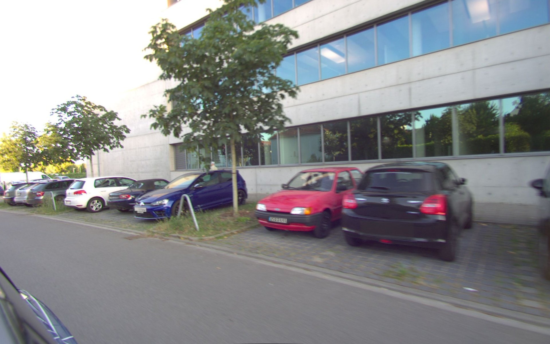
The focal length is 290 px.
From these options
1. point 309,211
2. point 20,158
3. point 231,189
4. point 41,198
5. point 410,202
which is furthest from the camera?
point 20,158

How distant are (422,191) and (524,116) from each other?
46146 mm

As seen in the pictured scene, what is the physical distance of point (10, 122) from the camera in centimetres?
1933

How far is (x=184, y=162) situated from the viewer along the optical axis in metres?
19.0

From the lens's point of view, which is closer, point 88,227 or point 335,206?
point 335,206

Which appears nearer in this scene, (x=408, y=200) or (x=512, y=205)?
(x=408, y=200)

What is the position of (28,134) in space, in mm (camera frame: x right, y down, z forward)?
(-16754, -2469, 19739)

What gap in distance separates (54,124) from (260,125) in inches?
501

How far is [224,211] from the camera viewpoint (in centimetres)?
974

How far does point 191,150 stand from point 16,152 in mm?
19187

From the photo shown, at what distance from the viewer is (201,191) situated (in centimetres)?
942

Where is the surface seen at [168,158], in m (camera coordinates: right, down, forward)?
(-6.96, -0.83, 19.38)

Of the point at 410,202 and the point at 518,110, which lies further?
the point at 518,110

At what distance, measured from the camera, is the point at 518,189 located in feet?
27.5

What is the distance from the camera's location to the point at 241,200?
10939 mm

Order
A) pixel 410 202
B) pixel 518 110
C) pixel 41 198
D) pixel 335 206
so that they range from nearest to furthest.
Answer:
pixel 410 202 → pixel 335 206 → pixel 41 198 → pixel 518 110

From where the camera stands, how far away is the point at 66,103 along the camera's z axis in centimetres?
1426

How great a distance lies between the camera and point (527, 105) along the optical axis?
38.3m

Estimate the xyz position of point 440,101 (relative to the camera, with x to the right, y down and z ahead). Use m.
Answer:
(5.66, -2.24, 9.55)

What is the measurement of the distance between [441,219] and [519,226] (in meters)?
3.63

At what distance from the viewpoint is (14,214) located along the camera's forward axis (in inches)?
543

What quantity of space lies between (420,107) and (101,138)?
13681 mm

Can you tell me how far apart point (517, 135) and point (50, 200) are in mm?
31515
